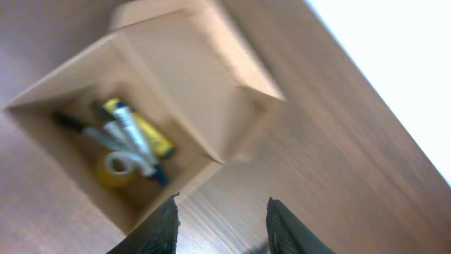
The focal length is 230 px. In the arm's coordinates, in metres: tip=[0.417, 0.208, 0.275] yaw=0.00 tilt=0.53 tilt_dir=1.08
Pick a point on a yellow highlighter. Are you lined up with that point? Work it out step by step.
Yellow highlighter: at (163, 147)
Going straight down, the gripper lands at: (177, 154)
Gap right in the image: about -0.022 m
Gap up in the image: about 0.010 m
Image right, in the arm's axes = (cos(yaw), sin(yaw)) = (cos(0.00), sin(0.00)) = (1.000, 0.000)
Image up, in the arm's axes = (-sin(yaw), cos(yaw)) = (0.000, 1.000)
Move = gap right * image right + gap up * image up = -0.022 * (1.000, 0.000) + 0.010 * (0.000, 1.000) = (-0.022, 0.010) m
New position = tip + move = (0.417, 0.208) + (-0.022, 0.010) = (0.395, 0.218) m
Length of the move = sqrt((-0.022)^2 + 0.010^2) = 0.024 m
Lined up (within 0.02 m)? 0.024 >= 0.02, so no
